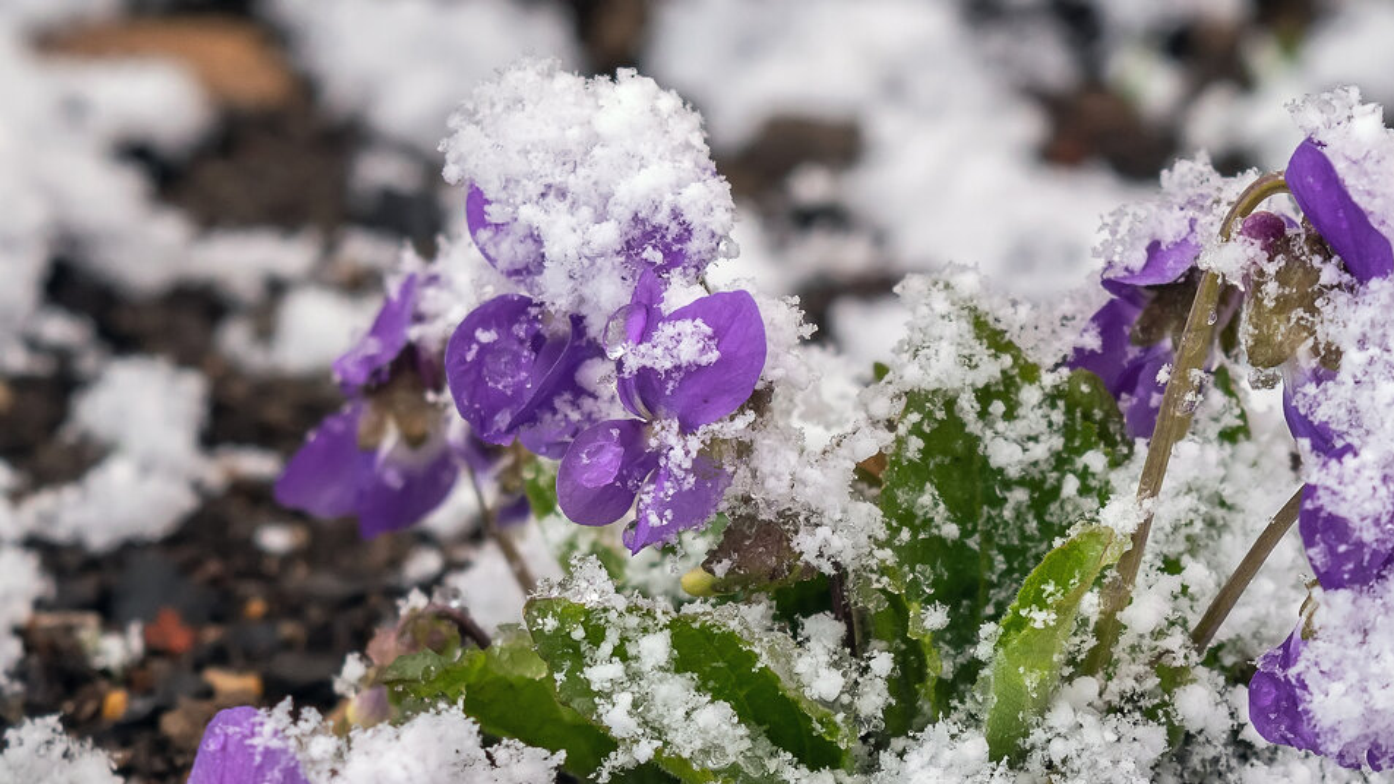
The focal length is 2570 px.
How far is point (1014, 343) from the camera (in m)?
0.160
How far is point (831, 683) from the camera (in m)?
0.153
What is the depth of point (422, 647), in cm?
15.8
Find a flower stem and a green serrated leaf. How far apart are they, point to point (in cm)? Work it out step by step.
Flower stem: pixel (1170, 427), depth: about 14.7 cm
Green serrated leaf: pixel (986, 493), depth: about 16.2 cm
Gap across the image: about 1.0 cm
Depth gap = 16.2 - 14.7 = 1.5 cm
Distance = sqrt(gap across the image^2 + depth gap^2) = sqrt(1.0^2 + 1.5^2) = 1.8 cm
